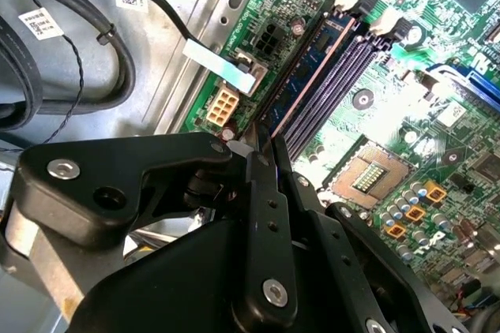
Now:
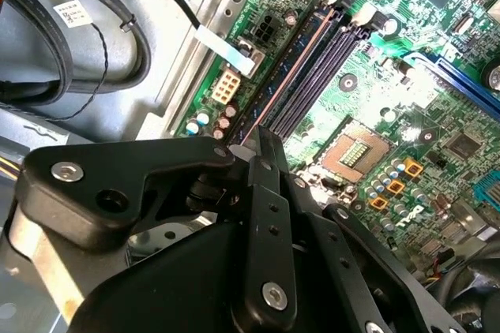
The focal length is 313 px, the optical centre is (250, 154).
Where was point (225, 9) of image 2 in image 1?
[220, 17]
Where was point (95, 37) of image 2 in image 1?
[69, 51]
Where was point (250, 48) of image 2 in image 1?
[250, 62]
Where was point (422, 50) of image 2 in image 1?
[449, 62]
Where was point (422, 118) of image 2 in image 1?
[447, 138]
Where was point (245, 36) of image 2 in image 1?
[244, 48]
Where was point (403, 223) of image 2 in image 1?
[421, 251]
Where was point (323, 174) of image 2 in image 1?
[333, 200]
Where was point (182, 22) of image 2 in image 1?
[171, 32]
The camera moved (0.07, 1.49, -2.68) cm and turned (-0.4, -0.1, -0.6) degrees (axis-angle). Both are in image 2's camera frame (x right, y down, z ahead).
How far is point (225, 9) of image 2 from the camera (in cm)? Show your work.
Match in image 1: (220, 17)
Lens distortion: small
Corrected for the turn = (220, 17) rotated by (0.4, 0.1, 0.6) degrees = (222, 14)
Shift in y = 14 - 9 = 5 px, too small to triangulate
Depth by eye ≈ 18.4 cm
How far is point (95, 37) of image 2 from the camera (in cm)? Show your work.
Match in image 1: (69, 51)
Lens distortion: small
Corrected for the turn = (69, 51) rotated by (0.4, 0.1, 0.6) degrees = (70, 47)
Shift in x = 70 - 95 = -25 px
Pixels from centre = 70 - 250 = -180 px
Depth = (focal length · move right - pixels from centre · move ahead) / shift = (313 · 0.07 - (-180) · (-2.68)) / (-25) = (21.91 - 482.4) / (-25) = -460.49 / (-25) = 18.4 cm
